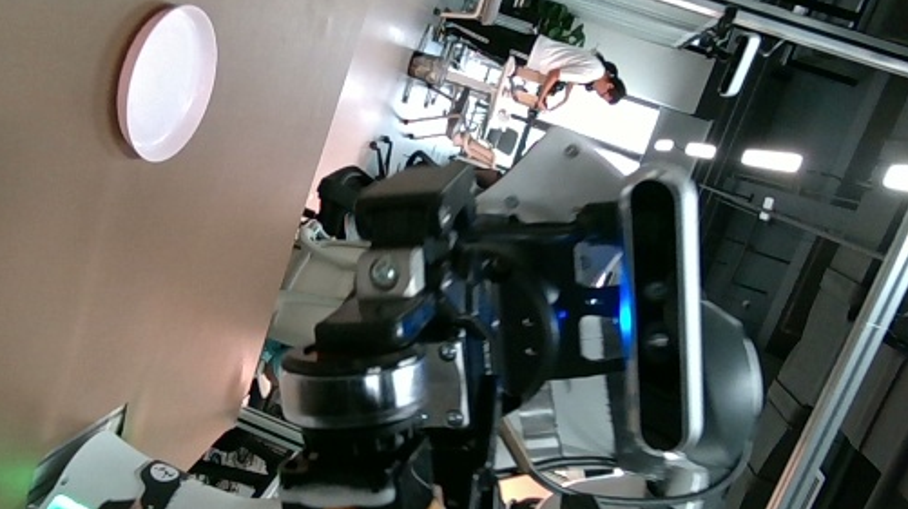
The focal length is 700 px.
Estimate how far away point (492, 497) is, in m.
0.278
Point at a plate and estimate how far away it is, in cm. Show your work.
Location: (171, 58)
Edge pixels: (149, 160), (183, 7)
Span in pixels = sqrt((183 - 149)^2 + (160 - 7)^2) = 157 px
Physical span ≈ 18.8 cm
Distance from the camera = focal length * physical span / span in pixels = 700 * 18.8 / 157 = 83.8 cm
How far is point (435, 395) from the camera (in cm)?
25.0
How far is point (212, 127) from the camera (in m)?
1.017
